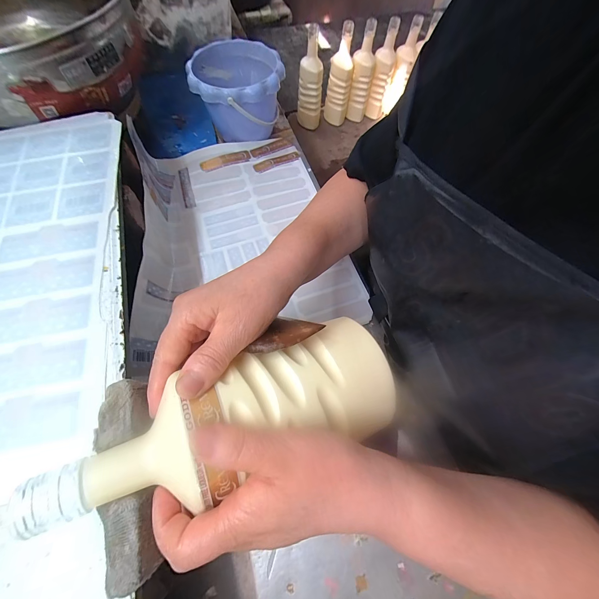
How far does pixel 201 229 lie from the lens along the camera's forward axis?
425mm

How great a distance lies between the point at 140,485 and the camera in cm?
16.4

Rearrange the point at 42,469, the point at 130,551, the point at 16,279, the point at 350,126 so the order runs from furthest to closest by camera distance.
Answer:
the point at 350,126, the point at 16,279, the point at 42,469, the point at 130,551

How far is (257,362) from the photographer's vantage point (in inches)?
7.83

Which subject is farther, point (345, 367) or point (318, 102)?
point (318, 102)

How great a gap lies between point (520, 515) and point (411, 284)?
0.176m

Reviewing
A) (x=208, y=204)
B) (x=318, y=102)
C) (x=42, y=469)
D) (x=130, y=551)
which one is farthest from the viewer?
(x=318, y=102)

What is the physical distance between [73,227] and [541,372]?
0.417m

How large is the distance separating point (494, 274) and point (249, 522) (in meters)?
0.217

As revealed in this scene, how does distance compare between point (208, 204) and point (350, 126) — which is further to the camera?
point (350, 126)

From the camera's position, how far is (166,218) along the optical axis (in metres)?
0.415

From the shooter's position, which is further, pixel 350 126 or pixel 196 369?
pixel 350 126

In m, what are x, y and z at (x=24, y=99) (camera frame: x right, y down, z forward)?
(-0.311, -0.226, 0.296)

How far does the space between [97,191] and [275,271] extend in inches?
9.20

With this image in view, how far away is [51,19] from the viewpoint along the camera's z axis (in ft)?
1.377

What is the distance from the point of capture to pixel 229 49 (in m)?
0.447

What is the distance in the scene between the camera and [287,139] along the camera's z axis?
515 millimetres

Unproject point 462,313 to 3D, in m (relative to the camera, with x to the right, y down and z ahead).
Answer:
(0.130, 0.011, 0.208)

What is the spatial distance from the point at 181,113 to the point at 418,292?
58.3cm

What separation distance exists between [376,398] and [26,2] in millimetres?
748

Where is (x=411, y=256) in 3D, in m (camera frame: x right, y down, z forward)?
(0.097, -0.037, 0.228)

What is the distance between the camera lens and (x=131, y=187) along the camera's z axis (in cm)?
31.8

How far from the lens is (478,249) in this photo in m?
0.183
